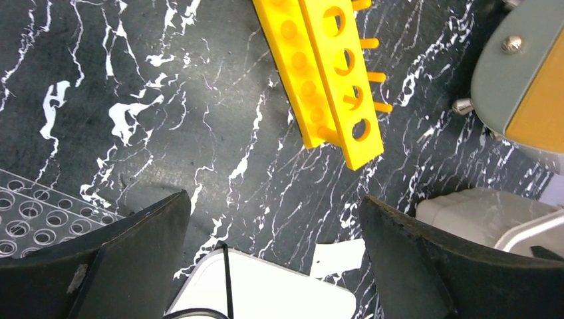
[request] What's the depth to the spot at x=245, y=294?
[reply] 371 millimeters
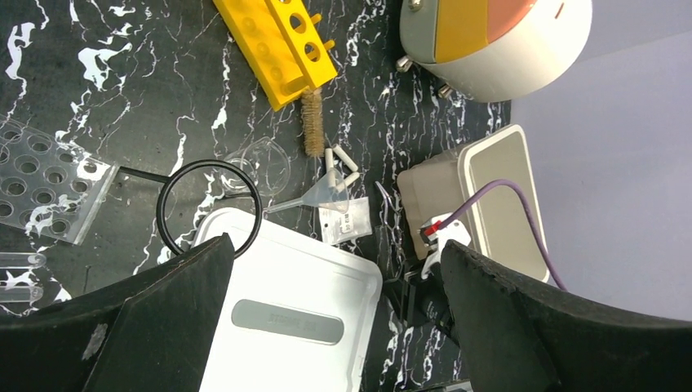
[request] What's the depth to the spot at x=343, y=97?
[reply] 531 millimeters
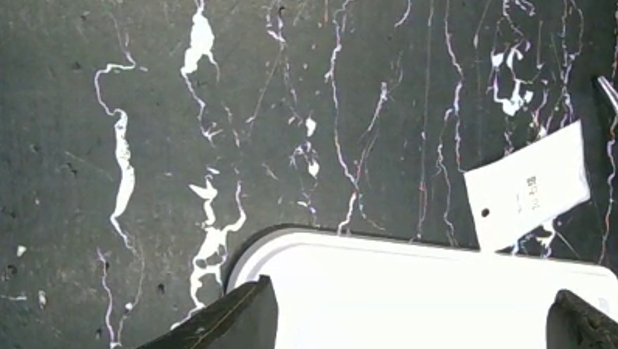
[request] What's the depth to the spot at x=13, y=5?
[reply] 292 millimeters
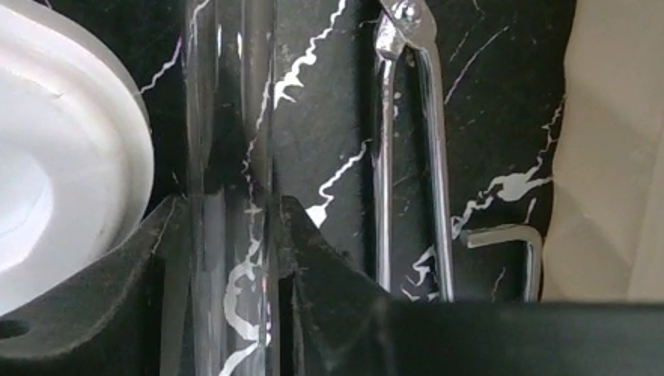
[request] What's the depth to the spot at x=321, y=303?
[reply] 85 millimeters
